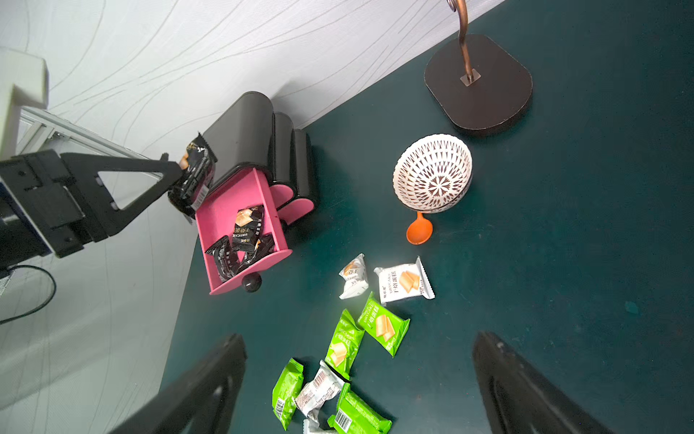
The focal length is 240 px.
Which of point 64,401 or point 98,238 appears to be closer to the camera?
point 98,238

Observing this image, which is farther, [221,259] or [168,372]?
[168,372]

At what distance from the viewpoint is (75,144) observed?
23.93 inches

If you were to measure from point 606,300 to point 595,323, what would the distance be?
2.6cm

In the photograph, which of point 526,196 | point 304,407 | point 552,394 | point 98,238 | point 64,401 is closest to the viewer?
point 552,394

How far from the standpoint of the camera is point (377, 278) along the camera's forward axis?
391mm

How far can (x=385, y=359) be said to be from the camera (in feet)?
1.108

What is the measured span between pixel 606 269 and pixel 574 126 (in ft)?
0.588

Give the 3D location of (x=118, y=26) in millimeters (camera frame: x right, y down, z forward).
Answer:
(-435, -320, 448)

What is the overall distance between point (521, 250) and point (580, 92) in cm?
22.8

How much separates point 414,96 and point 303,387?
0.534 metres

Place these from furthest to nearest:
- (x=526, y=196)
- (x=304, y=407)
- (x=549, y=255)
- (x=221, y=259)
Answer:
1. (x=221, y=259)
2. (x=304, y=407)
3. (x=526, y=196)
4. (x=549, y=255)

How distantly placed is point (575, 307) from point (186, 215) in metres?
0.422

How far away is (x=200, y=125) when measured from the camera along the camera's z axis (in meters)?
0.647

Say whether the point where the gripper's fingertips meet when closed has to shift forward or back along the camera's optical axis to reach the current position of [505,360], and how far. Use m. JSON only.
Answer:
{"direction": "back", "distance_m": 0.024}

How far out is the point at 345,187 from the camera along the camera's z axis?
0.502 m

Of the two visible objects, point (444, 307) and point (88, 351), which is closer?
point (444, 307)

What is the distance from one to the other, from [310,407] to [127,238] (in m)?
0.675

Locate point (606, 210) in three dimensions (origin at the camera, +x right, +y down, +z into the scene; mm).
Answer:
(289, -2, 276)

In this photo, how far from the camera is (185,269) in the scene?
2.521 feet

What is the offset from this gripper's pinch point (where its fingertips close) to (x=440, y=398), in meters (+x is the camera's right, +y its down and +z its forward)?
(0.104, 0.156, 0.194)

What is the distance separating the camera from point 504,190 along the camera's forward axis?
34.1 cm

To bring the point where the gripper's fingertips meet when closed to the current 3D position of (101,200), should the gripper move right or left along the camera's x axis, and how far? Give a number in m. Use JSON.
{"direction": "left", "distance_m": 0.196}

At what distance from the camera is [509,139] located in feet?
1.194

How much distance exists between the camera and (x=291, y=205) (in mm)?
500

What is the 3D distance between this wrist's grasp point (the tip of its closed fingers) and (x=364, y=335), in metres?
0.298

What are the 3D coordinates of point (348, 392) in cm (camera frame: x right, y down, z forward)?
(-0.5, 23.6, 34.2)
